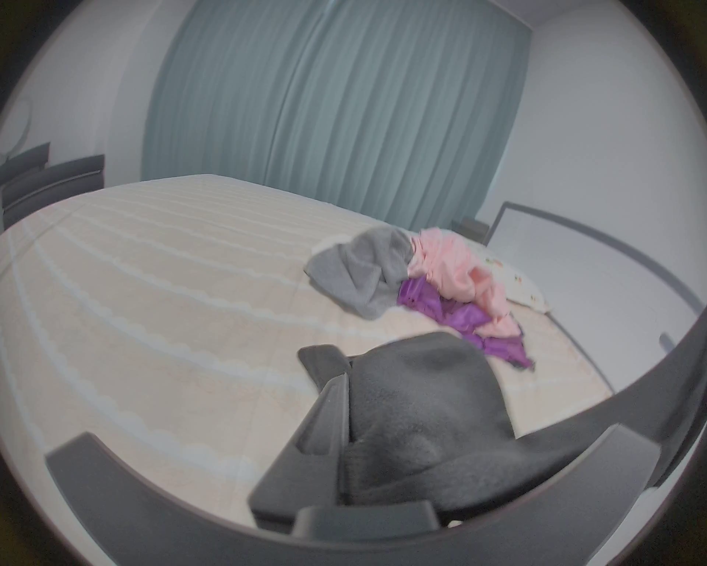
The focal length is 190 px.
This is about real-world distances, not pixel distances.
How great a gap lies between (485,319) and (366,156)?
1.345m

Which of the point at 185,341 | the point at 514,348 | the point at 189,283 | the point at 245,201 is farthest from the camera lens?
the point at 245,201

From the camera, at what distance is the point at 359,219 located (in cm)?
89.3

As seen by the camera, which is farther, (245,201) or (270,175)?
(270,175)

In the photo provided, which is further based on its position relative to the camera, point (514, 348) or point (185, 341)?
point (514, 348)

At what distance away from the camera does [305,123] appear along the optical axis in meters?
1.101

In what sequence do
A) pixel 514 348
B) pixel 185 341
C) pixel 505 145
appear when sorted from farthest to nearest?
1. pixel 505 145
2. pixel 514 348
3. pixel 185 341

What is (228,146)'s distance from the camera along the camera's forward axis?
1.152m

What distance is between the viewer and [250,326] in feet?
0.600

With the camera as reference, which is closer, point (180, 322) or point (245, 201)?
point (180, 322)

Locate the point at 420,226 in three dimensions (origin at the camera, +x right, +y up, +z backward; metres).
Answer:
(0.564, 0.471, -1.509)

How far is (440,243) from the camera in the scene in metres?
0.306

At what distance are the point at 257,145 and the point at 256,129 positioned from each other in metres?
0.132

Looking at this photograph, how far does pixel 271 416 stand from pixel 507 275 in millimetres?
835

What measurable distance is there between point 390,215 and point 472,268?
1.266 m

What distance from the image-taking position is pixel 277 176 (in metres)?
1.290

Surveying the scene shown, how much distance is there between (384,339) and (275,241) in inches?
11.38

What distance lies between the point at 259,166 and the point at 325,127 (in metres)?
0.575

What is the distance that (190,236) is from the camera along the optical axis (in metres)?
0.280

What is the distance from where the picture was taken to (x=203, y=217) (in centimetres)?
36.6

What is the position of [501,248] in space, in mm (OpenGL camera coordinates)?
(925, 212, -998)

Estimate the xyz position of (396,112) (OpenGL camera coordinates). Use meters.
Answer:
(0.307, 1.195, -1.045)

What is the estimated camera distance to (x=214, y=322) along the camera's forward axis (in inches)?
6.62
